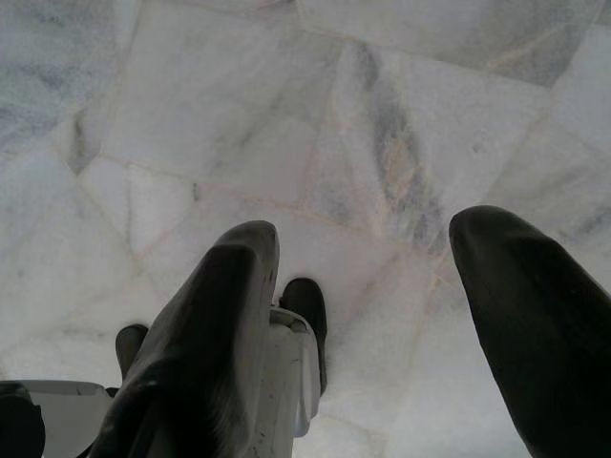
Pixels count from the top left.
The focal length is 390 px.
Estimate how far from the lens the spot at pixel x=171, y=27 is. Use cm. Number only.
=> 71.8
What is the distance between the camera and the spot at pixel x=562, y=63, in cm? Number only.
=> 65.3
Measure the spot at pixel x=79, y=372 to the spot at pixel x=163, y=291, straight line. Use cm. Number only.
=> 20.7
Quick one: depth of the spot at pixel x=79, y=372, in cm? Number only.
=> 67.8
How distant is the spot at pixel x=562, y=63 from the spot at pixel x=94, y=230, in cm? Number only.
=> 86.4
